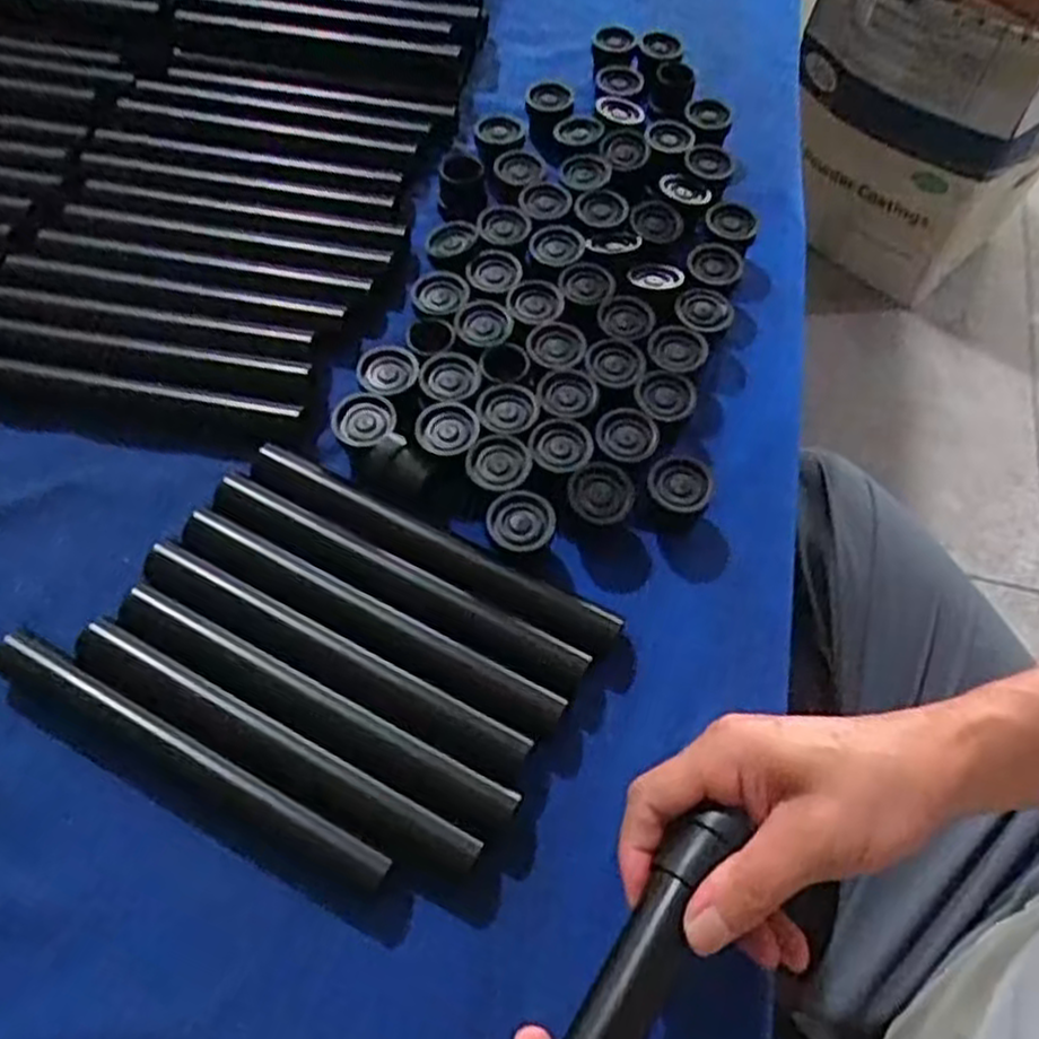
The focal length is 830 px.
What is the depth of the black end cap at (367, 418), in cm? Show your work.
Edges: (330, 421), (397, 421)
Real size: about 3.7 cm
Apparent size = 397 - 330 = 67 px
Depth = focal length * real size / apparent size = 830 * 3.7 / 67 = 45.8 cm
